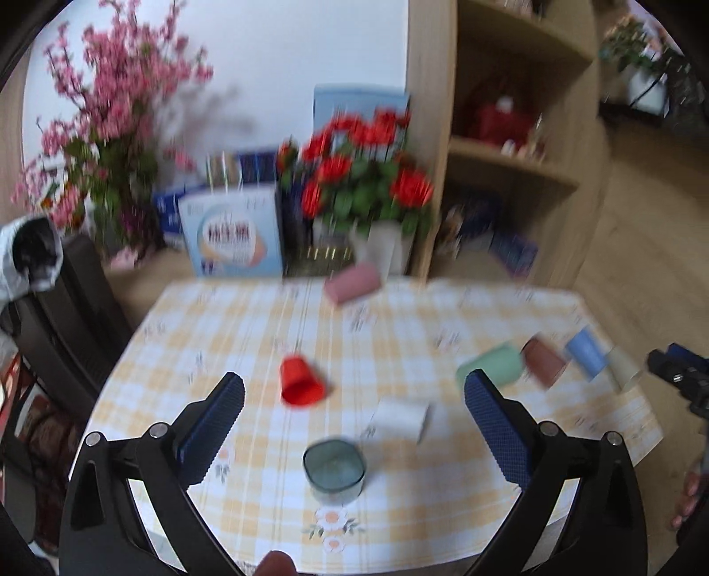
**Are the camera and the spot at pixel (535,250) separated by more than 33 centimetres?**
yep

